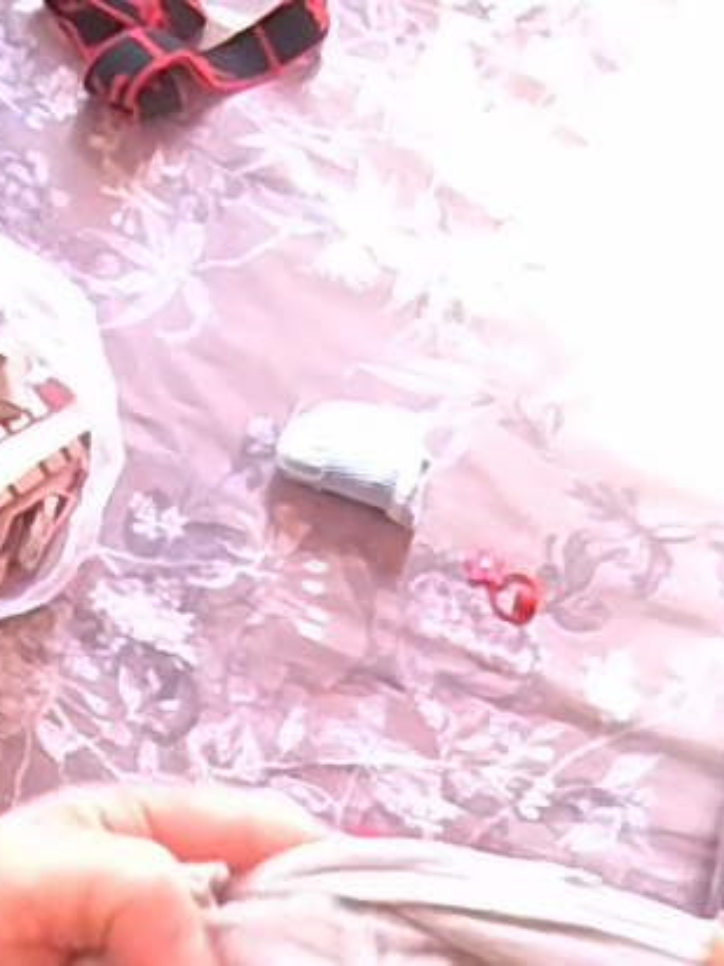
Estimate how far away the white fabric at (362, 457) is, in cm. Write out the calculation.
Endpoints: (287, 422), (428, 481)
Real span: about 9.6 cm
Span in the image = sqrt((428 - 287)^2 + (481 - 422)^2) = 153 px
Focal length: about 1310 px
Depth = focal length * real span / span in the image = 1310 * 9.6 / 153 = 82.2 cm
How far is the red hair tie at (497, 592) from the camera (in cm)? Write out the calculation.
Endpoints: (463, 566), (538, 610)
Real span: about 5.4 cm
Span in the image = sqrt((538 - 463)^2 + (610 - 566)^2) = 87 px
Depth = focal length * real span / span in the image = 1310 * 5.4 / 87 = 81.3 cm
